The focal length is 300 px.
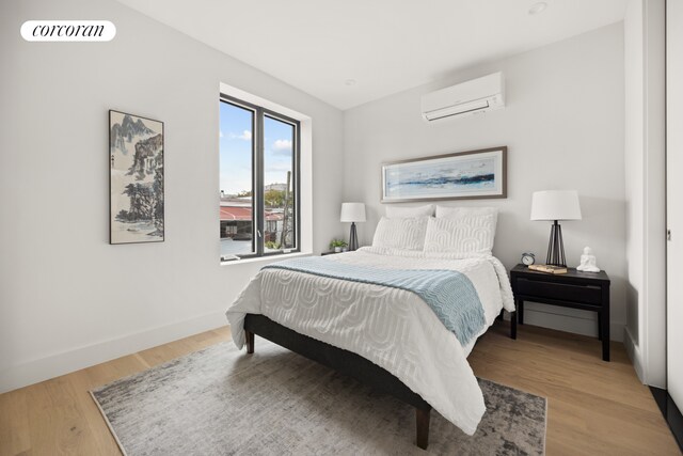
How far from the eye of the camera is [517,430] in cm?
147

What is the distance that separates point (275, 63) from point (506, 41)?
7.42 ft

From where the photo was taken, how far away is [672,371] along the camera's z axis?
1.71 meters

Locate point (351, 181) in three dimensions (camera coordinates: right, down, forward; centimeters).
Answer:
(15, -69, 438)

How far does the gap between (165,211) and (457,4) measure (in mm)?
2893

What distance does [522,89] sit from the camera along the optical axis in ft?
9.80

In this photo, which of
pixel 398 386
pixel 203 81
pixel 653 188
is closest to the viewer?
pixel 398 386

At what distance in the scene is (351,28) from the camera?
2586 millimetres

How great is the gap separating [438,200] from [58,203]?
3.41 m

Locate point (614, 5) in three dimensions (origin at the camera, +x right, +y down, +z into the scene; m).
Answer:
(2.13, -1.73, 2.34)

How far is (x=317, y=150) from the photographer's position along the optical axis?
13.4ft

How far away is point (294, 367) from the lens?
212 cm

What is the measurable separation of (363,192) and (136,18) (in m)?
2.93

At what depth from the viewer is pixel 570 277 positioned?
234cm

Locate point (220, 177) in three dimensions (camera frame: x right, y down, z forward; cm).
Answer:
(-127, -52, 313)

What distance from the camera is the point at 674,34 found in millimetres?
1659

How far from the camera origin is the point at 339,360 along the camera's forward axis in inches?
67.4

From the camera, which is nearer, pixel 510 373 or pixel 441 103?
pixel 510 373

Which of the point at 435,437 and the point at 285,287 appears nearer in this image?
the point at 435,437

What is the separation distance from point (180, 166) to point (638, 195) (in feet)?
11.6

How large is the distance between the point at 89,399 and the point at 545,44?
4.54 m

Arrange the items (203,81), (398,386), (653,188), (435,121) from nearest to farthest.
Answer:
(398,386), (653,188), (203,81), (435,121)

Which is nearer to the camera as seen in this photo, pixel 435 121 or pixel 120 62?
pixel 120 62
